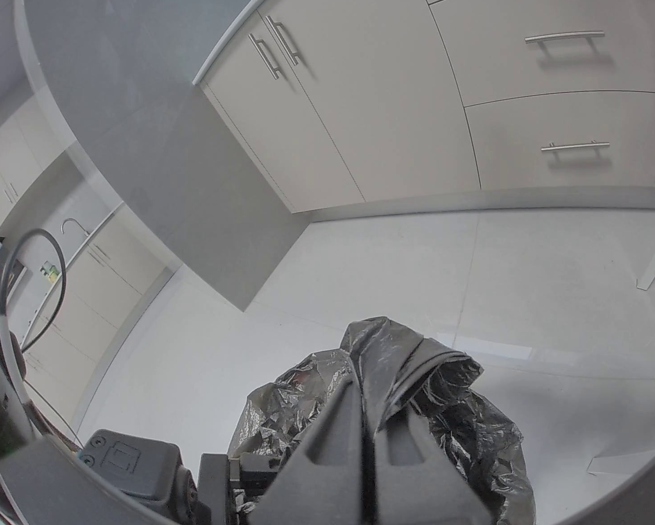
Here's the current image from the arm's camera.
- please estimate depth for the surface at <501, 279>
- 17.3 inches
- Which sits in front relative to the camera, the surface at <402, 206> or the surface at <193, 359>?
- the surface at <402, 206>
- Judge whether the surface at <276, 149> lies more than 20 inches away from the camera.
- yep
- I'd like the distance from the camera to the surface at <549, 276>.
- 14.4 inches
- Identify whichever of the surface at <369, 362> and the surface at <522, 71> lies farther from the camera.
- the surface at <522, 71>
